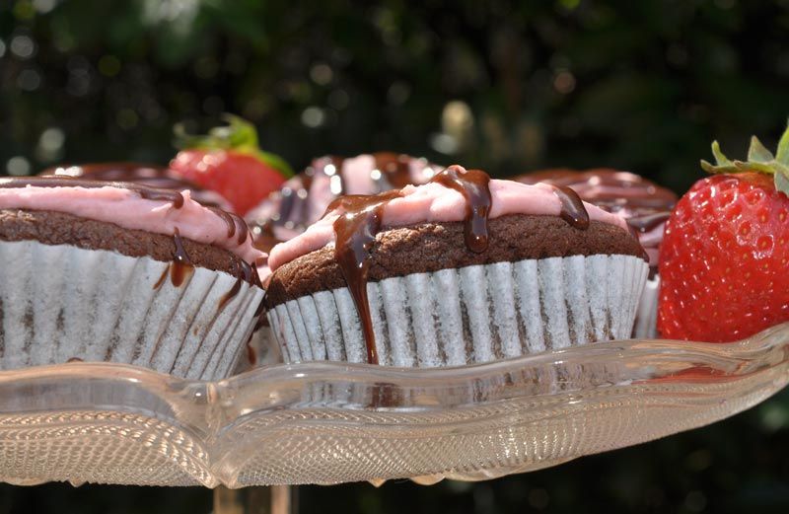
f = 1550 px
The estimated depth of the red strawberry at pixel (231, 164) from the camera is 39.6 cm.
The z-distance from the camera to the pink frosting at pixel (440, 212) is 27.0 cm.
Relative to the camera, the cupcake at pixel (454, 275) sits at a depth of 27.3 cm.
